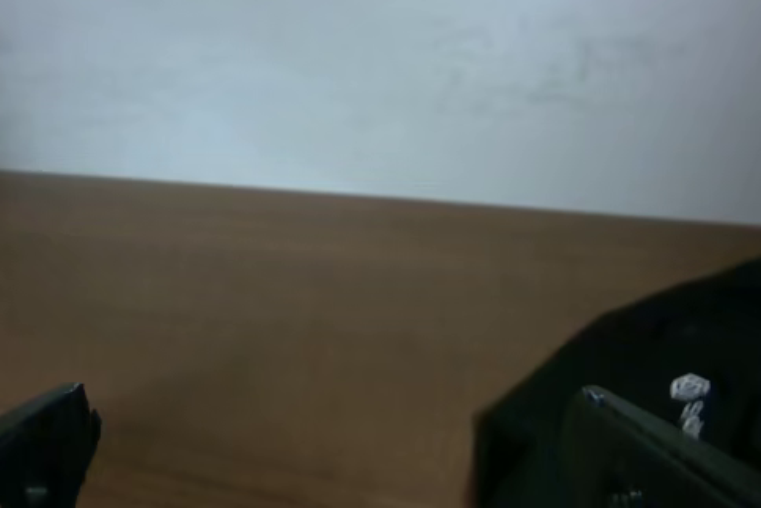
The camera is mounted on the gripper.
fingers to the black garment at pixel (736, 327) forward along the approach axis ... 248 millimetres
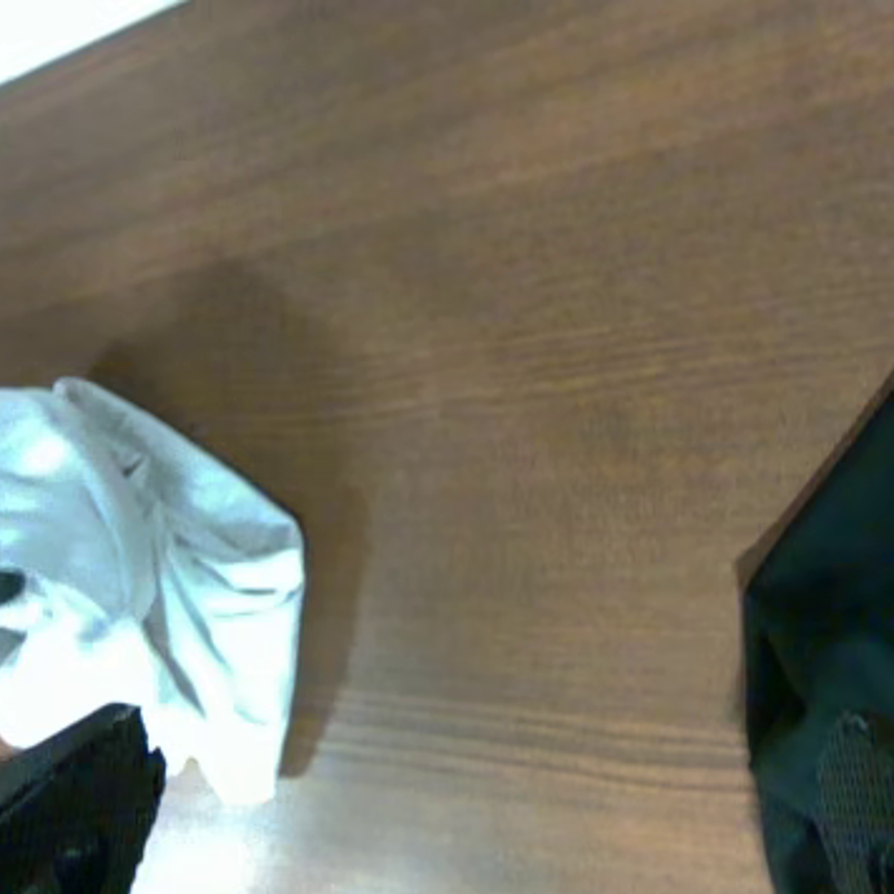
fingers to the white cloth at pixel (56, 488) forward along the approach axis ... 270 millimetres
